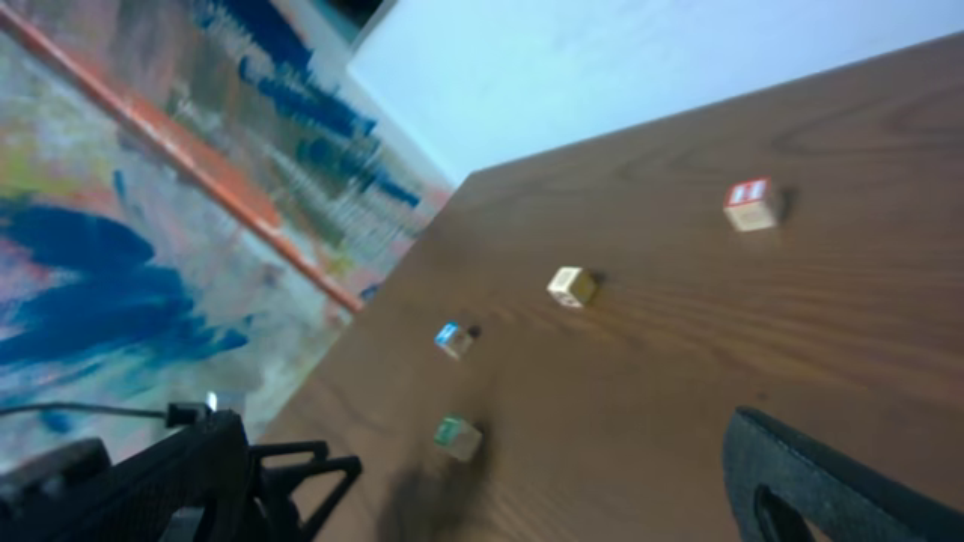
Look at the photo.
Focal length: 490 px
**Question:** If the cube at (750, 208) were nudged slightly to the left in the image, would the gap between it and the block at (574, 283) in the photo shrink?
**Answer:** yes

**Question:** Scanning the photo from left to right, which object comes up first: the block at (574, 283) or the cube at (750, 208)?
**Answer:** the block

